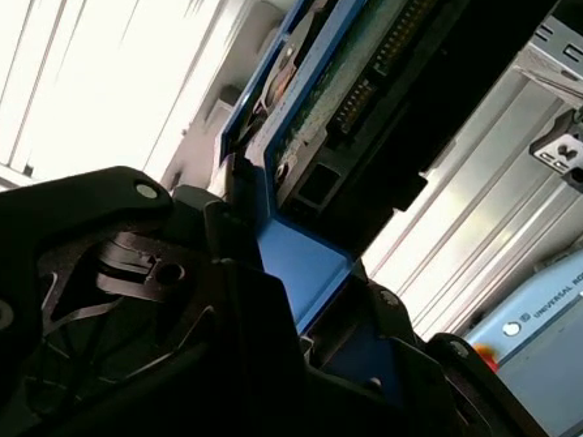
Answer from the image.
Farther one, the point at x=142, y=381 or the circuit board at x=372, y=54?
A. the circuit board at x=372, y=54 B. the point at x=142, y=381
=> A
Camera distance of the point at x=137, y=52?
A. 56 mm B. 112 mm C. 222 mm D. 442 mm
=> D
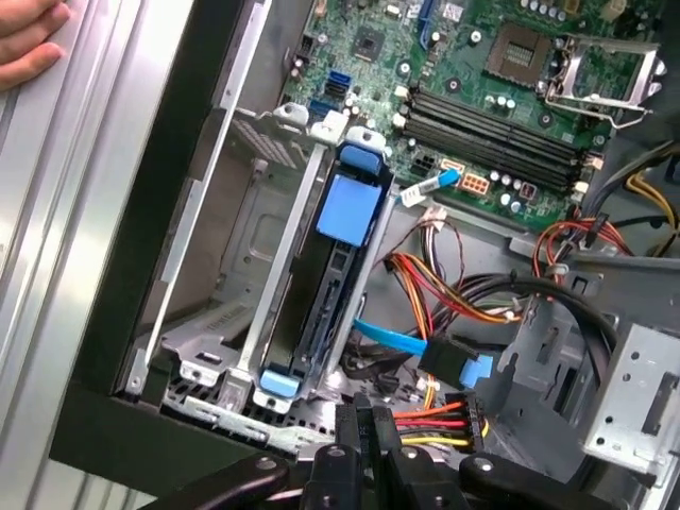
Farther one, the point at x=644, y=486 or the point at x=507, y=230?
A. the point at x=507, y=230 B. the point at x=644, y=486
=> A
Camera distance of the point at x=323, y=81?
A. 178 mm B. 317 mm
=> B
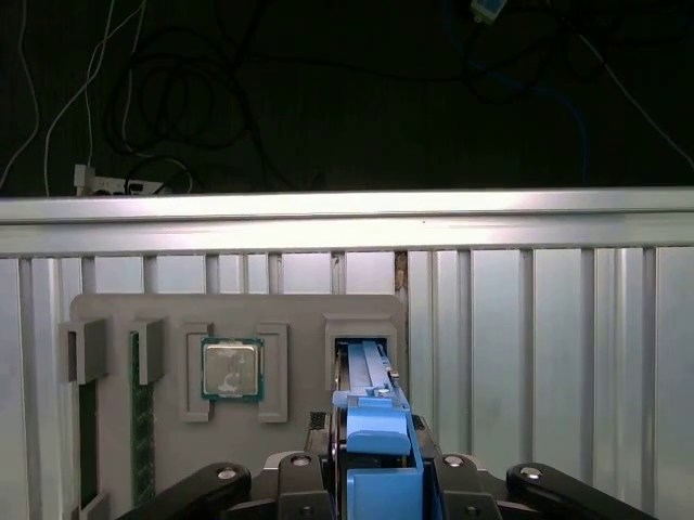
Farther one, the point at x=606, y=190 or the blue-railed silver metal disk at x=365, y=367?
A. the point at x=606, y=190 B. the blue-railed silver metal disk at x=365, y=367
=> A
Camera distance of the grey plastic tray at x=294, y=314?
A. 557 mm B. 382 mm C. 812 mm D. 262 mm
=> D
